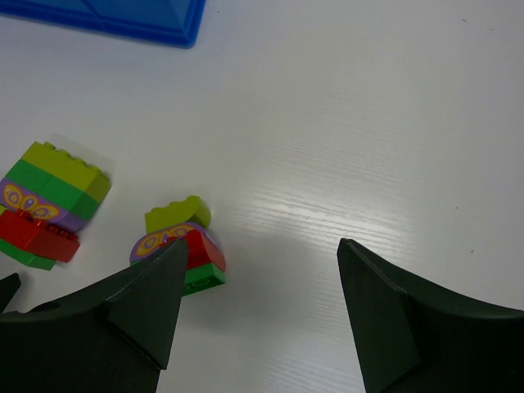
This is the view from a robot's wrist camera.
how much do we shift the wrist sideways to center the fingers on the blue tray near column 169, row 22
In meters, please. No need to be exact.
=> left by 0.08 m
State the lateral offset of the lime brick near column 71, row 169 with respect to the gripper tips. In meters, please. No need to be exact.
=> left by 0.16 m
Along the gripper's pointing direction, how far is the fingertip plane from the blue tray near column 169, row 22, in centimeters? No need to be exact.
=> 21 cm
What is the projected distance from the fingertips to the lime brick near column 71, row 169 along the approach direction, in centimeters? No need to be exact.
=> 11 cm
